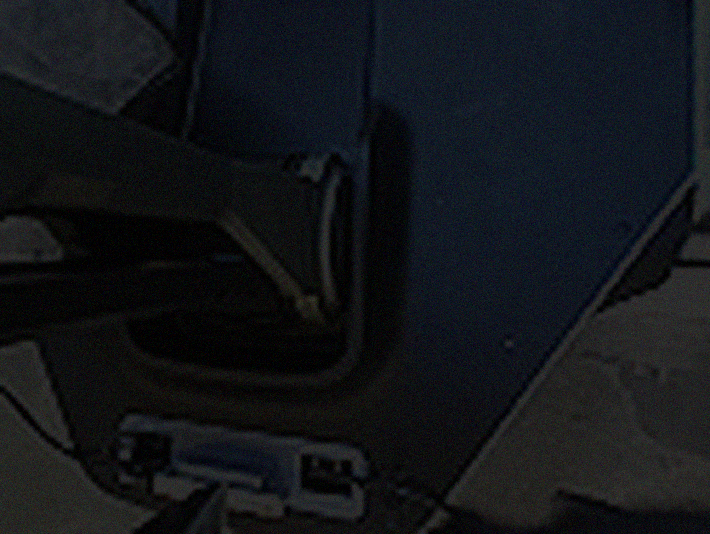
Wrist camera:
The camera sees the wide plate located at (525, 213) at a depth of 38.5 cm.
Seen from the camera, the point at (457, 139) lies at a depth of 39.5 cm.
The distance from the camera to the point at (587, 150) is 37.8 cm.
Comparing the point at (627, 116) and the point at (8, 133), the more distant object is the point at (627, 116).
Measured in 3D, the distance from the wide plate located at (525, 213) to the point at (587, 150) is 6.0 cm.
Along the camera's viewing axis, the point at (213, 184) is 24.3 cm out.
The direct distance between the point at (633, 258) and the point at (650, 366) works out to 31.6 cm.
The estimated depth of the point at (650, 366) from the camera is 63.6 cm.
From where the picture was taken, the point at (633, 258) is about 38.7 cm away.
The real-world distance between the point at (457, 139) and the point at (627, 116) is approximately 11.5 cm.
